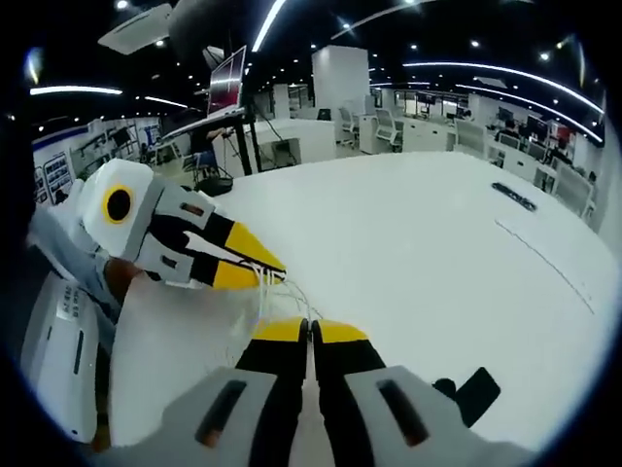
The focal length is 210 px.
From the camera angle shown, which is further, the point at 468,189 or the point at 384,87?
the point at 384,87

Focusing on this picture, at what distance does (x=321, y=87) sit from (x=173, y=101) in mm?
4024

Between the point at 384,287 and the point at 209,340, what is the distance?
0.17m

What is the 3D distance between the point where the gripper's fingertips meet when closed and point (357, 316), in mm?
52

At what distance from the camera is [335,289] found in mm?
194

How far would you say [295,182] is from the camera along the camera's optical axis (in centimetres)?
44.8

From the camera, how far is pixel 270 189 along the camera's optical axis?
425 millimetres

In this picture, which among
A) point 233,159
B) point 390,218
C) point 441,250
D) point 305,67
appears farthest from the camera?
point 305,67

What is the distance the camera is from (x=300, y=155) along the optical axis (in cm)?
196.7

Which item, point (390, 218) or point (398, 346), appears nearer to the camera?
point (398, 346)

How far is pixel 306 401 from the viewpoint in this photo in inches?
4.25

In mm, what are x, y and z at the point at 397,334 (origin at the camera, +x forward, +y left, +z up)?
(144, -73, -86)

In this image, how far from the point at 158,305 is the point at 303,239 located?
0.660 feet

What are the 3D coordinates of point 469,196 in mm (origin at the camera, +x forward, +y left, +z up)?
(356, -361, 80)

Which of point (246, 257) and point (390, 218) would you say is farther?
point (390, 218)

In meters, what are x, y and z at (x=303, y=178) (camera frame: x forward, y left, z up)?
(0.464, 0.015, 0.122)

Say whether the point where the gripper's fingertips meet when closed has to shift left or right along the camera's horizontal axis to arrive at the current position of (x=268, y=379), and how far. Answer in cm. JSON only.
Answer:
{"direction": "left", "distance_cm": 2.6}

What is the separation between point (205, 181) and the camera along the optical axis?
1.438 ft

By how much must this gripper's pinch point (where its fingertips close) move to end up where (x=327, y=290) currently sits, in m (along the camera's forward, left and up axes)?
(0.066, -0.005, -0.002)

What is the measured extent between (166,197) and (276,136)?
190.3cm

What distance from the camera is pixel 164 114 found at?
156.36 inches

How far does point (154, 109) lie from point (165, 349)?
21.711 ft

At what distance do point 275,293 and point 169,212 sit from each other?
12.5 cm

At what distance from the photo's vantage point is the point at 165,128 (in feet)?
13.73

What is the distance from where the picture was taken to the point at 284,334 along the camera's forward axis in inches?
3.65

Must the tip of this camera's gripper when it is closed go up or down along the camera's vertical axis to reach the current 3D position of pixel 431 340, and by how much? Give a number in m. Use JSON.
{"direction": "down", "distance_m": 0.036}

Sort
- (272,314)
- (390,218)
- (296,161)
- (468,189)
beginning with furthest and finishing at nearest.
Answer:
1. (296,161)
2. (468,189)
3. (390,218)
4. (272,314)
